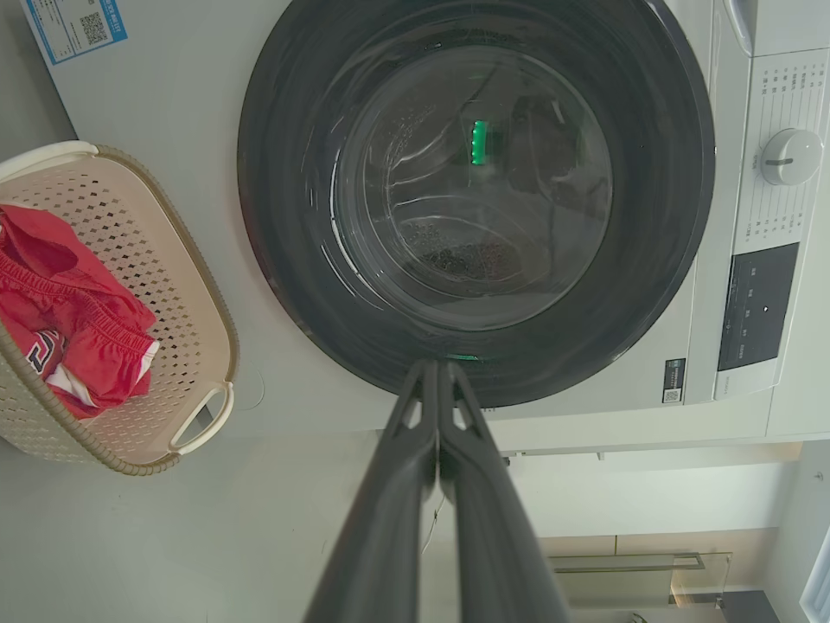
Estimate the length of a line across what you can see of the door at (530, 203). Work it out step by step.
Physical size ≈ 46.6 cm
Endpoints: (241, 203), (709, 203)
Apparent size = 709 − 241 = 468 px
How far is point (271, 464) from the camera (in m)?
0.859
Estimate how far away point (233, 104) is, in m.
0.423
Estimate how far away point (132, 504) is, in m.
0.512
